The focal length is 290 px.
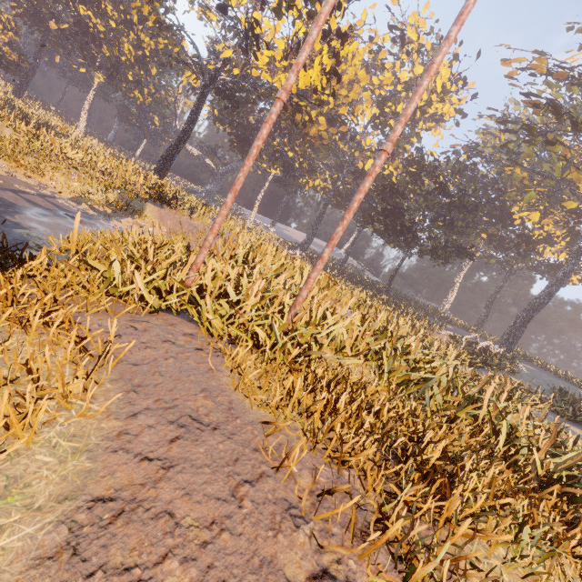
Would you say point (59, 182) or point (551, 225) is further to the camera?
point (551, 225)

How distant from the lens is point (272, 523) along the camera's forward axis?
7.41ft

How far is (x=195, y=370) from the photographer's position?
3795mm

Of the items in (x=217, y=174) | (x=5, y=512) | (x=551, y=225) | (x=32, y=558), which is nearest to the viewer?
(x=32, y=558)

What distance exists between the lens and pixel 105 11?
120 ft

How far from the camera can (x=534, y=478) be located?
4582 millimetres

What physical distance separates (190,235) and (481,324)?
45.5 meters

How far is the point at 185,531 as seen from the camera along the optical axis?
1.94 meters

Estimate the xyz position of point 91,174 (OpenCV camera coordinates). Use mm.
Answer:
(-10482, -6136, 15281)

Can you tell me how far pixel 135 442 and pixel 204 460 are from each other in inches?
23.6

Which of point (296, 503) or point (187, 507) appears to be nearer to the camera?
point (187, 507)

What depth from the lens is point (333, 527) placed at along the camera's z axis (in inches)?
96.0

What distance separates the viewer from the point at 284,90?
5160 mm

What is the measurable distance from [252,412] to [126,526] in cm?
169

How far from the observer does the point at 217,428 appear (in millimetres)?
2912

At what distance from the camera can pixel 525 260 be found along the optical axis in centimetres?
3819

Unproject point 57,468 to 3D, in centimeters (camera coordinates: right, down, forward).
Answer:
(-171, 130, 213)

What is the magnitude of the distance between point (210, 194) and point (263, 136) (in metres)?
60.0

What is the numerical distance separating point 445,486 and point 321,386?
5.82ft

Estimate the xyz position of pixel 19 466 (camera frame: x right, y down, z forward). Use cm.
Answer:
(-197, 127, 211)

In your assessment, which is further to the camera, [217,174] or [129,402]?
[217,174]

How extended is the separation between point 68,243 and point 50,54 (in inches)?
3093

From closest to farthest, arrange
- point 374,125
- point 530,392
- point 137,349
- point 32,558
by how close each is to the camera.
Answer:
1. point 32,558
2. point 137,349
3. point 530,392
4. point 374,125
